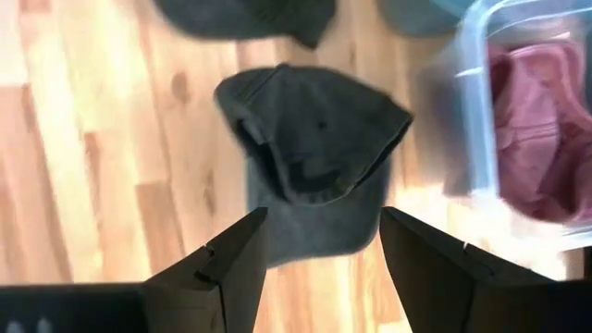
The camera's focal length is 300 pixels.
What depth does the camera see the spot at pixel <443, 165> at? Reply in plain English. 35.1 cm, roughly.
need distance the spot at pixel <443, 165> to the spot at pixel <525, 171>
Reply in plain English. About 11.9 cm.
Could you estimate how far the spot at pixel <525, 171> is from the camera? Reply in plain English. Around 23.2 cm.
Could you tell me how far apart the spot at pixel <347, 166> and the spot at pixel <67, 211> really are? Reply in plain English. Estimated: 31.8 cm.
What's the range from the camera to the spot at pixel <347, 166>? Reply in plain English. Estimated at 32.9 cm.
